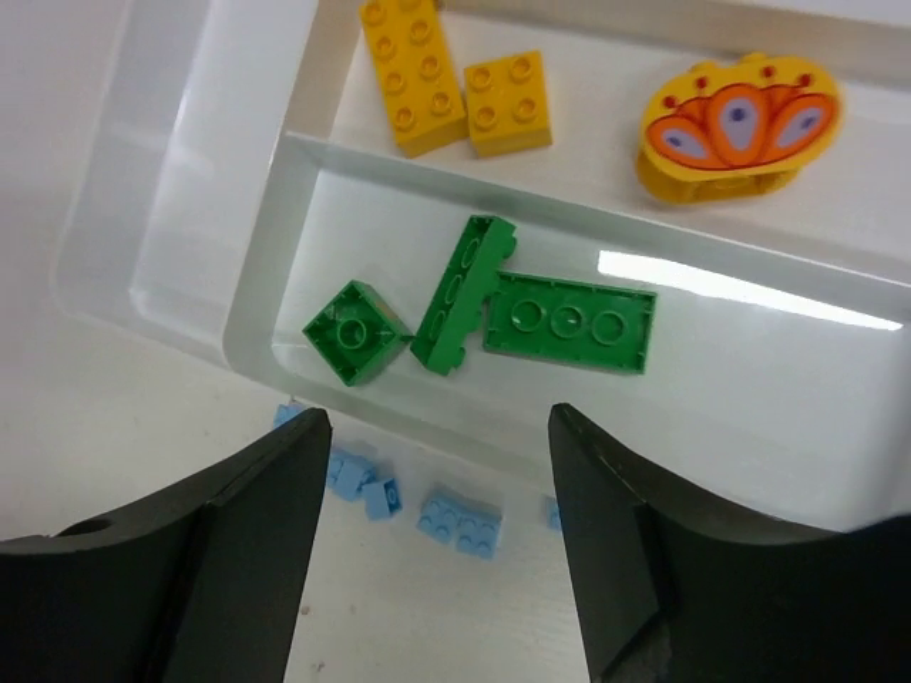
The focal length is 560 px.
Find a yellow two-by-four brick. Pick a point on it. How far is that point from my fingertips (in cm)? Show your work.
Where the fingertips would meet: at (438, 418), depth ≈ 14.9 cm
Yellow two-by-four brick: at (403, 32), depth ≈ 23.5 cm
Ahead = object depth - fingertip depth = 23.5 - 14.9 = 8.6 cm
Right of the fingertips ≈ -1.8 cm
Down from the fingertips ≈ -15.1 cm
Total distance = √(ahead² + right² + down²) = √(8.6² + (-1.8)² + (-15.1)²) = 17.5 cm
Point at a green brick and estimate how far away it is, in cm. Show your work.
Pixel: (545, 319)
Edge pixels: (490, 310), (649, 333)
Apparent size = √((649 - 490)² + (333 - 310)²) = 161 px
Physical size ≈ 6.4 cm
Depth = focal length × physical size / apparent size = 560 × 6.4 / 161 = 22.3 cm
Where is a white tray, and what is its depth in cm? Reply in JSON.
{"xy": [770, 394], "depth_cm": 21.6}
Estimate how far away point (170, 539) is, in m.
0.069
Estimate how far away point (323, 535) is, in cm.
26.5
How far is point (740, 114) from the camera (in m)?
0.191
